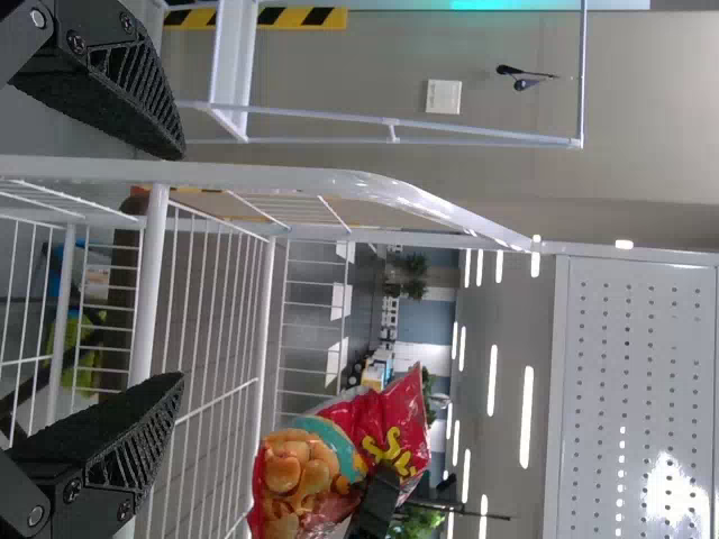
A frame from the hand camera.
[request] Depth reading at the spot at pixel (681,119)? Reply in plain English.
[reply] The spot at pixel (681,119) lies at roughly 4.8 ft from the camera.
[request] Is it the case that the spot at pixel (677,146) is closer to the camera than the spot at pixel (124,322)?
[reply] No
[request] please estimate depth for the spot at pixel (566,245)
Reply in plain English.
[reply] In this image, the depth of the spot at pixel (566,245) is roughly 1.7 ft.
[request] The spot at pixel (370,428) — depth? Reply in plain English.
[reply] Looking through the camera, the spot at pixel (370,428) is about 1.3 ft away.
[request] is the spot at pixel (478,119) further away than 7 ft from cam
[reply] No
